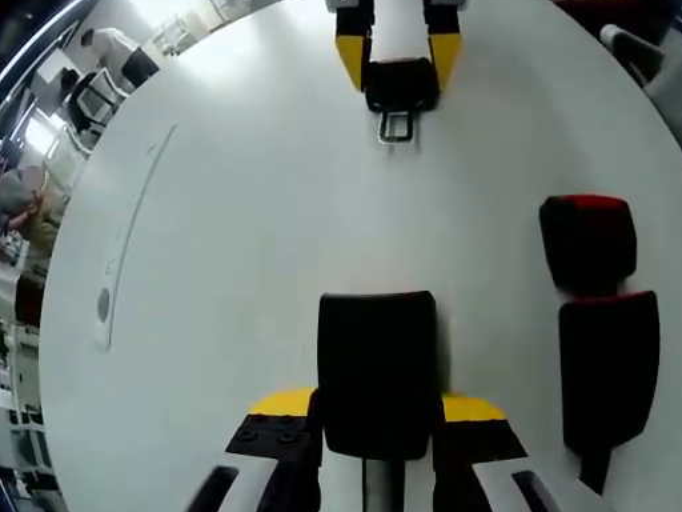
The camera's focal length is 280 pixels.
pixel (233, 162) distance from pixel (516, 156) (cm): 21.4
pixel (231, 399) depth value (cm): 14.9
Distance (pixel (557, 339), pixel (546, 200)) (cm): 7.3
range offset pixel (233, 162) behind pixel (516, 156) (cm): 7.6
